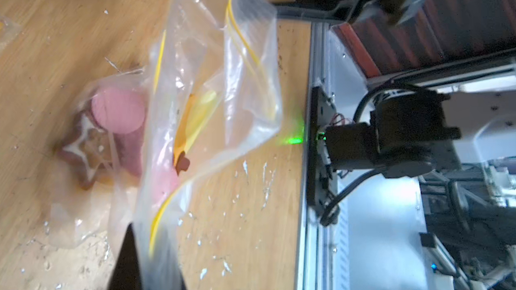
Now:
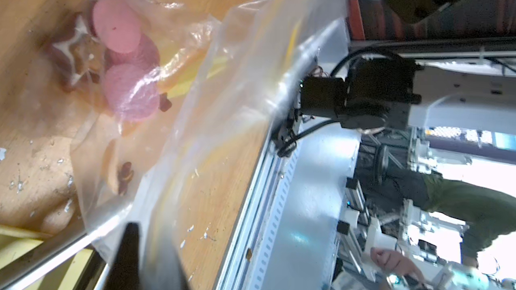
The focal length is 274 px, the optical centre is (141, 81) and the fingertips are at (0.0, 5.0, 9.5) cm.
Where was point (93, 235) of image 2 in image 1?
out of view
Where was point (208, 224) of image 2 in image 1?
out of view
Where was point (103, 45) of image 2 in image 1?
[109, 133]
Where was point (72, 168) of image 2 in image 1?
out of view
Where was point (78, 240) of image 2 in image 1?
out of view
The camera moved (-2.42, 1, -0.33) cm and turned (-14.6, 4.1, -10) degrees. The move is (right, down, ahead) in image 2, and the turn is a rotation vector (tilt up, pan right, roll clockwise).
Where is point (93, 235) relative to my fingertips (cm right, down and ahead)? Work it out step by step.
Match in image 1: out of view, so can't triangulate
Estimated depth ≈ 18.9 cm
Right of the camera ≈ -3.3 cm
Down from the camera ≈ 10.0 cm
From the fingertips = (right, down, depth) - fingertips = (-3.3, 10.0, 18.9) - (0.0, 5.0, 9.5) = (-3.3, 5.0, 9.4) cm
Would the fingertips close on that exact spot? no
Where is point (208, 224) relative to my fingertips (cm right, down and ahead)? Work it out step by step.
Match in image 1: out of view, so can't triangulate
Estimated depth ≈ 32.7 cm
Right of the camera ≈ 8.0 cm
Down from the camera ≈ 16.1 cm
From the fingertips = (right, down, depth) - fingertips = (8.0, 16.1, 32.7) - (0.0, 5.0, 9.5) = (8.0, 11.1, 23.2) cm
Would the fingertips close on that exact spot? no
